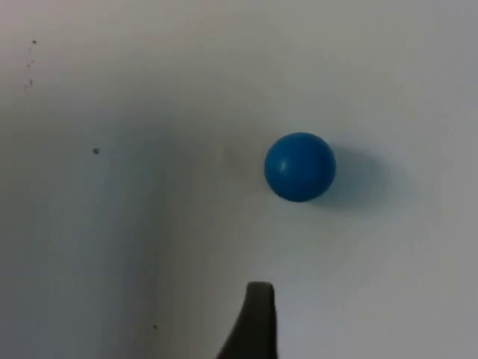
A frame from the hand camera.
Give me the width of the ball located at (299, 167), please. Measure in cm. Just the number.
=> 4.3
